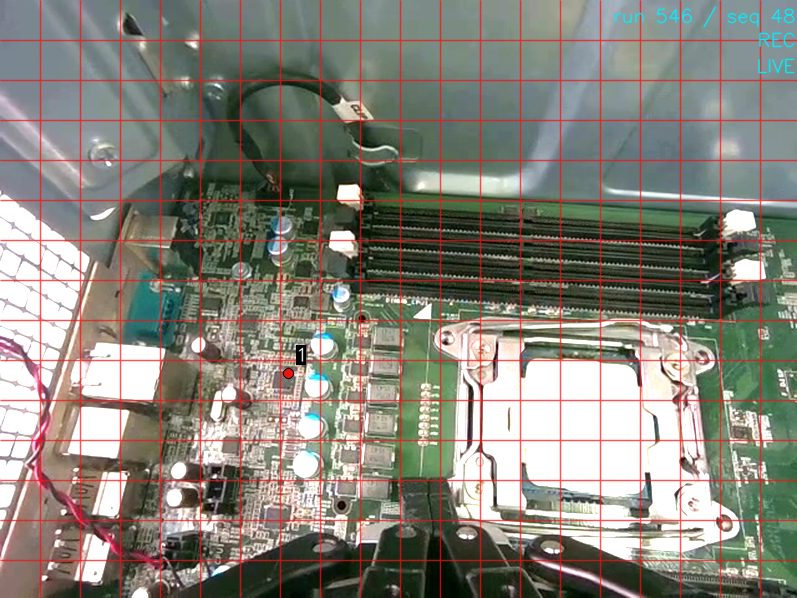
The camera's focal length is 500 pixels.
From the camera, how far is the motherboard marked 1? 17.9 cm
